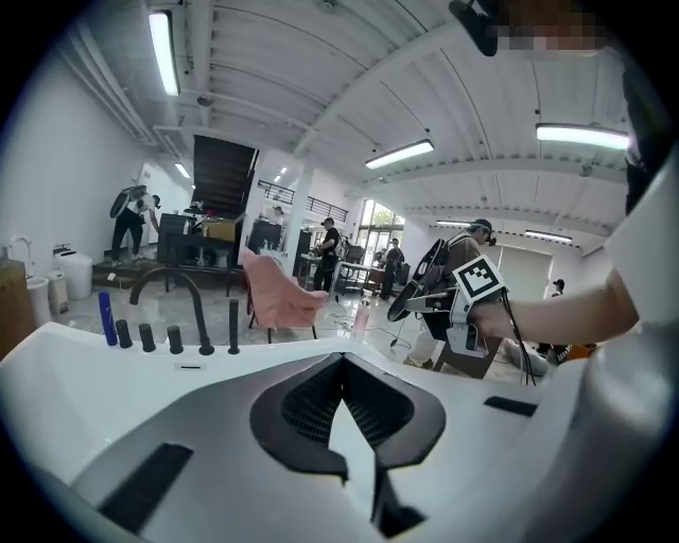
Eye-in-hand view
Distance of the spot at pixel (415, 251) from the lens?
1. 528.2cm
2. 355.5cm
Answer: 1.
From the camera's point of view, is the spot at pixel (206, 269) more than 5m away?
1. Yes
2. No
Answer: 2.
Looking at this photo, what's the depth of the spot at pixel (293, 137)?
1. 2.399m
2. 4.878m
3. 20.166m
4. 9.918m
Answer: 1.
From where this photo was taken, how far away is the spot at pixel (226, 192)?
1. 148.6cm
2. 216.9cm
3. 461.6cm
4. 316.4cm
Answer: 4.
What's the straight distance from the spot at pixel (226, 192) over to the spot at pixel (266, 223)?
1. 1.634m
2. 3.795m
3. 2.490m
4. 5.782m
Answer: 1.
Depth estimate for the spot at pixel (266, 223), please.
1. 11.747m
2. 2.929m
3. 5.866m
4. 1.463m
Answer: 2.
